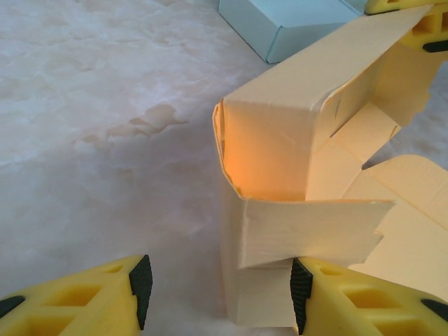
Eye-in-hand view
<question>Which horizontal and vertical shift centers the end effector on the paper box at (297, 131), in cm?</question>
<answer>The offset is 2.3 cm to the right and 4.6 cm up.</answer>
